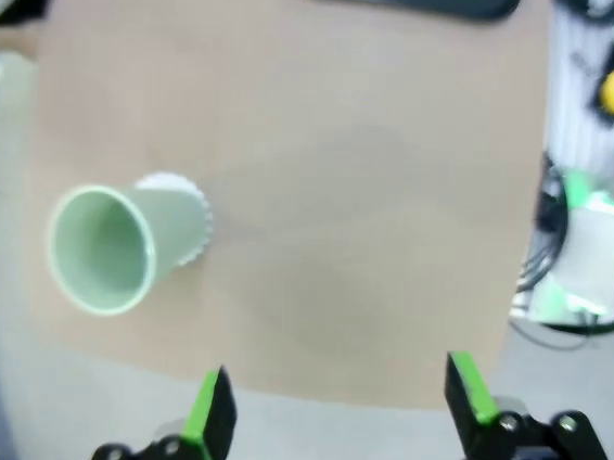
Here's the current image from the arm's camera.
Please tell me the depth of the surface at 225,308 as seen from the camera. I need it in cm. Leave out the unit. 40.6
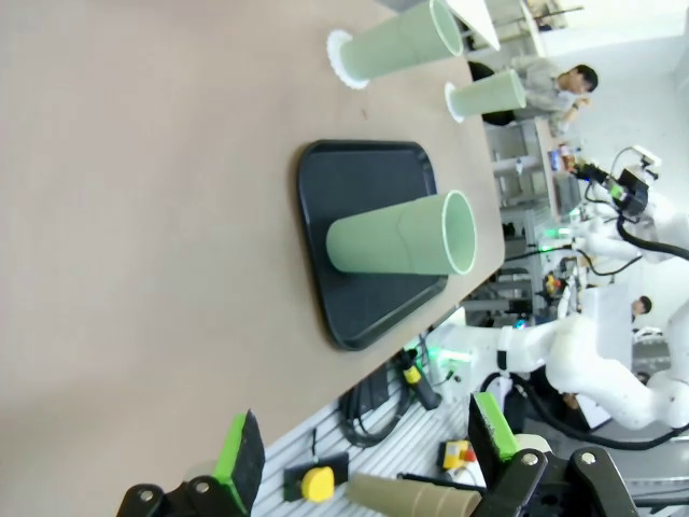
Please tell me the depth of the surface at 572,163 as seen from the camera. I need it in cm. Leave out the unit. 216.4
